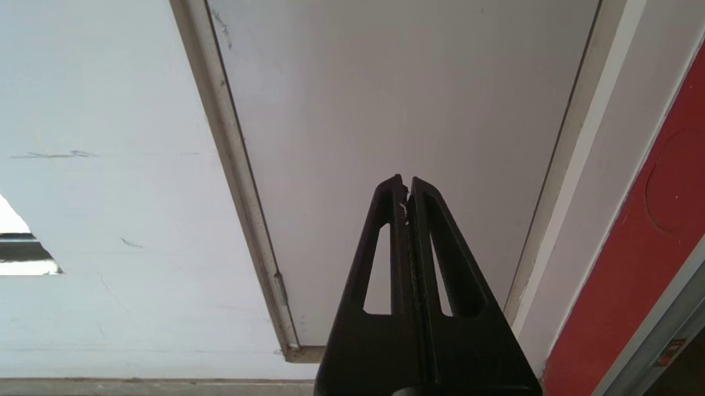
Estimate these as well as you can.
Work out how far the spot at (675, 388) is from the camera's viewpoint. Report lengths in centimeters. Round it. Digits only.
72

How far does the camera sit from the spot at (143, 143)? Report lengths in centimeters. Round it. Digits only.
66

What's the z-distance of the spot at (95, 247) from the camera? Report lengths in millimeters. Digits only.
836

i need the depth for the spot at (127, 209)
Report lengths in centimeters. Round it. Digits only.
76

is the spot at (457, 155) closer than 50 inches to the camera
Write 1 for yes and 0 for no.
1

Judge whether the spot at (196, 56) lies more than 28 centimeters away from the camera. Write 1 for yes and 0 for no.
1

